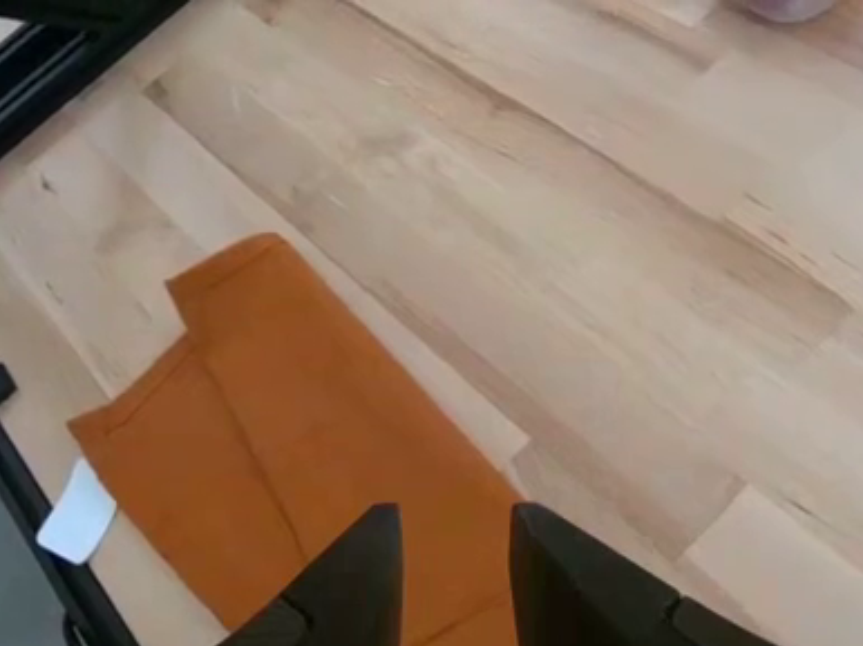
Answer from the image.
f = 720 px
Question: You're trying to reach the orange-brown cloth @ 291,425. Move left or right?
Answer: left

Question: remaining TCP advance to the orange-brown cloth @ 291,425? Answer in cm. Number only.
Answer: 23.3

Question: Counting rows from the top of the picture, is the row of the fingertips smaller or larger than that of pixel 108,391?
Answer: larger

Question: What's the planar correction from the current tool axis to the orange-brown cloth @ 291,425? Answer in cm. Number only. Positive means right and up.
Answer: [-6.4, -7.8]

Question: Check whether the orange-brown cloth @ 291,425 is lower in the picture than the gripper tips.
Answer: no

